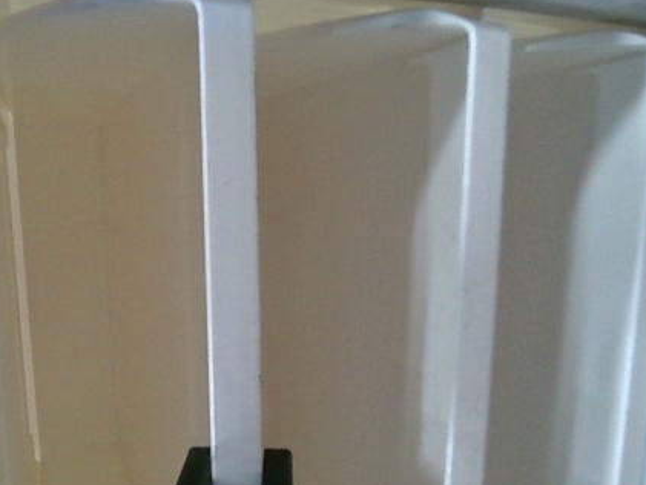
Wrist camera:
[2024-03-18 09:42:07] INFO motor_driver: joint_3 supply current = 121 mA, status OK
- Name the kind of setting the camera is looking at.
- Pale, open compartments like bins or drawers
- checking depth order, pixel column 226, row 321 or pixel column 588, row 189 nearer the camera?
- The nearer one is pixel column 226, row 321.
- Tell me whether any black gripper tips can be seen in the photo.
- Yes, two black gripper tips are visible at the bottom edge.
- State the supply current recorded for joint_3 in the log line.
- The recorded supply current for joint_3 is 121 mA.
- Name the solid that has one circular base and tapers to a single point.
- A cone
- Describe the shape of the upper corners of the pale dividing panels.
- The upper corners are rounded.
